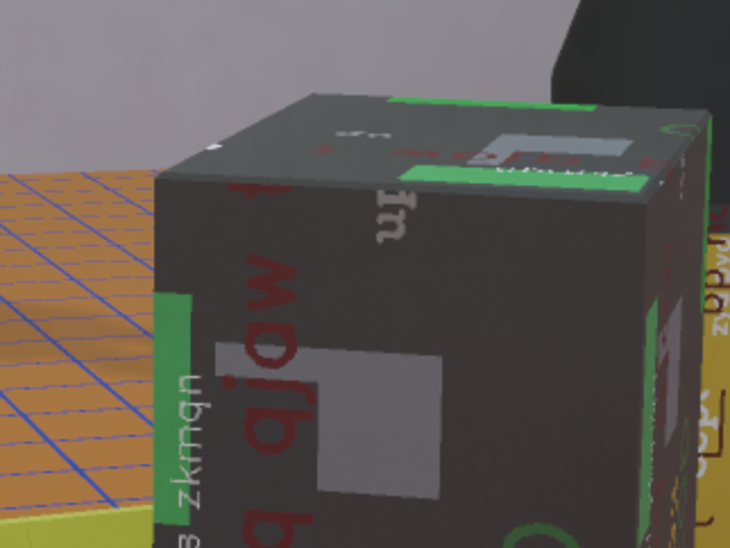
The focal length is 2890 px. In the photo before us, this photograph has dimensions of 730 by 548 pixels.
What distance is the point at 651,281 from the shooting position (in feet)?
1.19

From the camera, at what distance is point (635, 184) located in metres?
0.36

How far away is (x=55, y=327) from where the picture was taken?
1.02m

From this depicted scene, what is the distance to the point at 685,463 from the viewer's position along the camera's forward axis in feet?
1.39

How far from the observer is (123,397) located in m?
0.92

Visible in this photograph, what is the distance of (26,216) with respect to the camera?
125.5cm
